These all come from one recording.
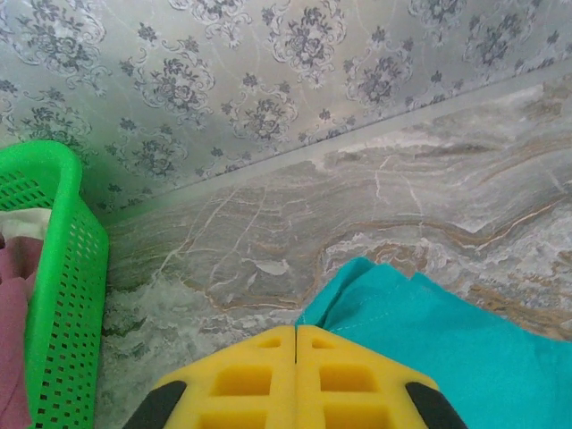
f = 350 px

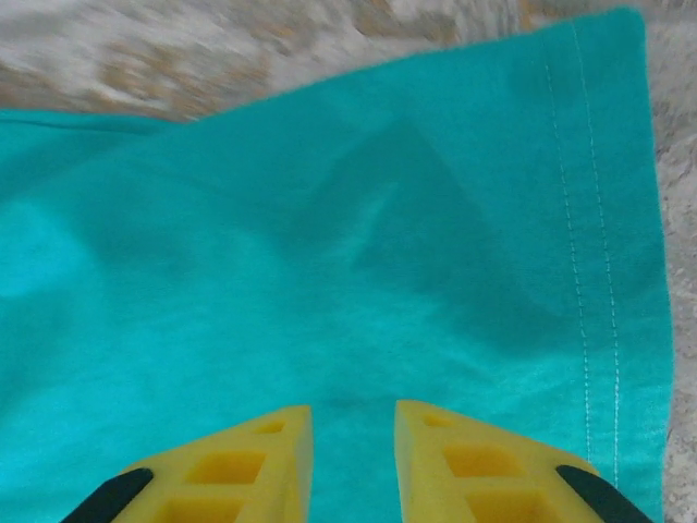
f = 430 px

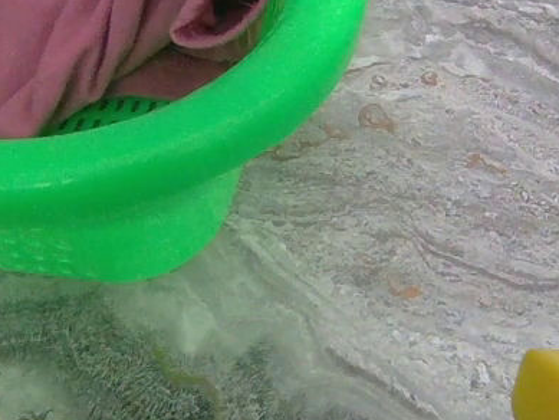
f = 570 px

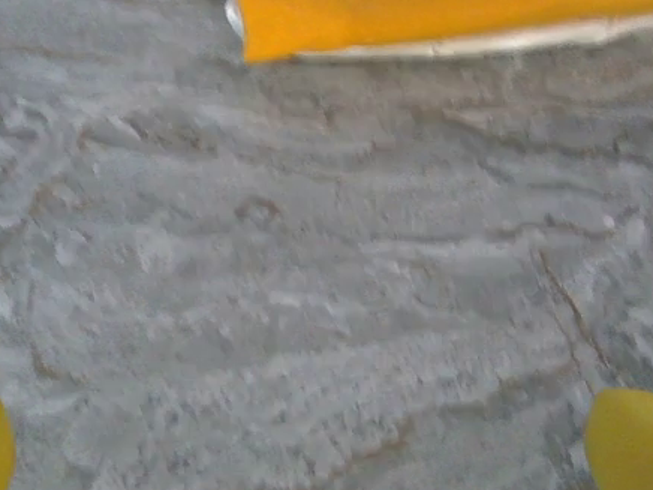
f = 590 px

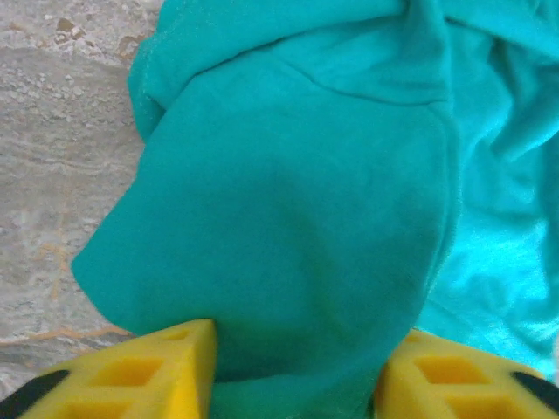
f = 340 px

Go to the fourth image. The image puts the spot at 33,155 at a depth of 0.206m.
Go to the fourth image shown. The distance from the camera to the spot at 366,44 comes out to 0.229m.
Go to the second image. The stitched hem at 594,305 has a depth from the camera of 0.113m.
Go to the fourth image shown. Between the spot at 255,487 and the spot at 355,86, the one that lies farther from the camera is the spot at 355,86.
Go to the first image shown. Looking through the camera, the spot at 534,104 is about 0.317m away.
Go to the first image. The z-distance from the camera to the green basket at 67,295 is 0.243m.
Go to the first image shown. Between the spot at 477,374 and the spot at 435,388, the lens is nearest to the spot at 435,388.
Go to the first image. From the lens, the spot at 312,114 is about 0.345m away.
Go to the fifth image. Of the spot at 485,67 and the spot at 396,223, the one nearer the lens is the spot at 396,223.
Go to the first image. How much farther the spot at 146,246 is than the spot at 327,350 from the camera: 0.259m.
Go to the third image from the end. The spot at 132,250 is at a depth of 0.147m.
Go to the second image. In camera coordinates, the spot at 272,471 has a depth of 0.064m.
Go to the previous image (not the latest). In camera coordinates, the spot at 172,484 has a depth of 0.149m.
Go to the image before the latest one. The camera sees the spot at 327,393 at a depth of 0.167m.
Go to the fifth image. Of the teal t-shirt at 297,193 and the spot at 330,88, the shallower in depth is the teal t-shirt at 297,193.
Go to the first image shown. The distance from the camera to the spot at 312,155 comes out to 0.347m.
